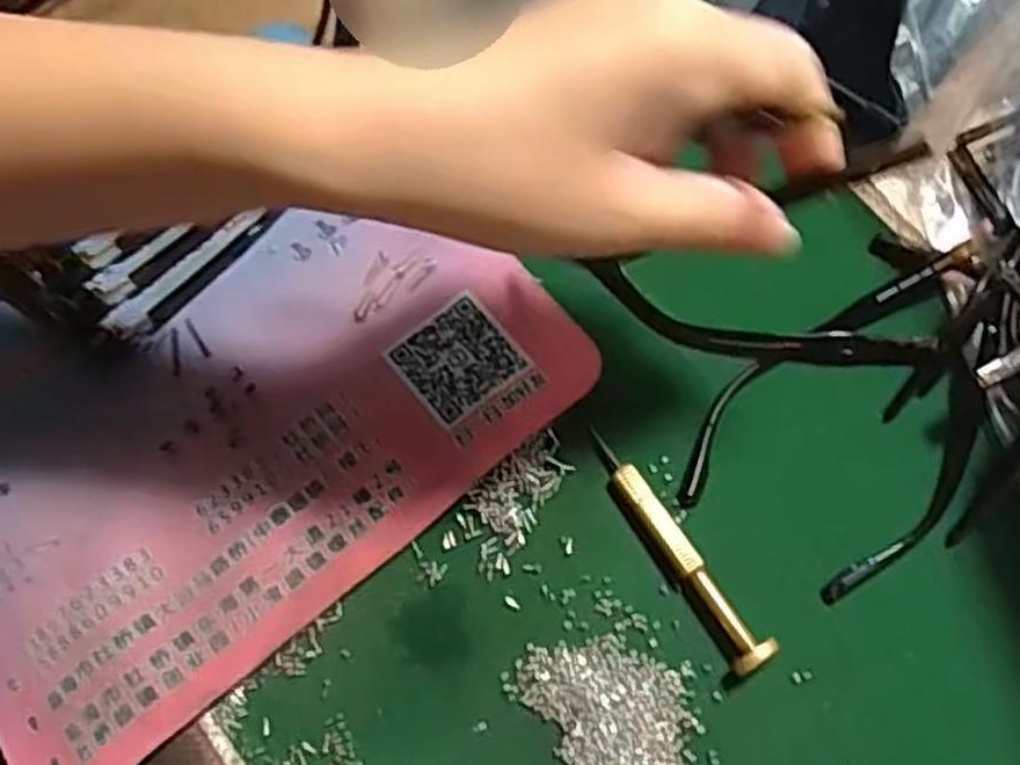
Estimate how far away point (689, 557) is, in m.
0.285
